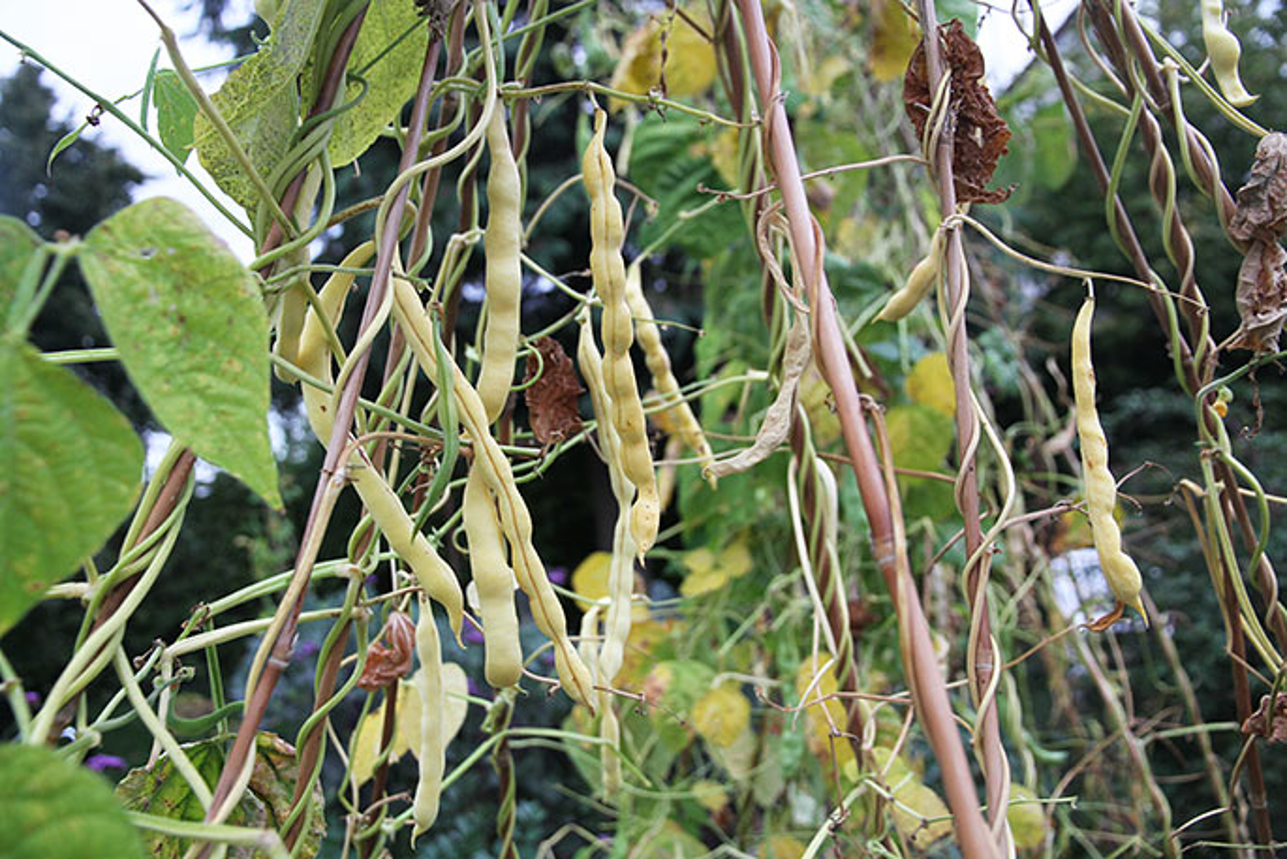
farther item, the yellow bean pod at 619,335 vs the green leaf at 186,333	the yellow bean pod
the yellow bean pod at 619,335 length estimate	6 inches
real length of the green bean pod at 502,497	6 inches
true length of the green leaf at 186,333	3 inches
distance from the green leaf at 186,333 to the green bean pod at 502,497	5 inches
